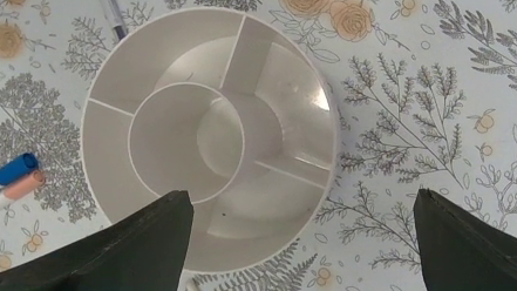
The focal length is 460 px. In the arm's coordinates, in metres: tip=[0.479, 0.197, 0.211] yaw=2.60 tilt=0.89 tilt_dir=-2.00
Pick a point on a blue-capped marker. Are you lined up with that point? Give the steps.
Blue-capped marker: at (22, 164)
Spot straight below the gripper: (329, 178)
Error right in the image: about -0.250 m
Error up in the image: about 0.002 m
Image right, in the arm's axes = (cos(yaw), sin(yaw)) = (cos(2.60), sin(2.60)) = (-0.857, 0.516)
Image up, in the arm's axes = (-sin(yaw), cos(yaw)) = (-0.516, -0.857)
Move = error right * image right + error up * image up = -0.250 * (-0.857, 0.516) + 0.002 * (-0.516, -0.857) = (0.213, -0.131) m
New position = tip + move = (0.479, 0.197) + (0.213, -0.131) = (0.692, 0.066) m
Distance to move = sqrt(0.213^2 + (-0.131)^2) = 0.250 m
Lined up (within 0.02 m)? 0.250 >= 0.02, so no
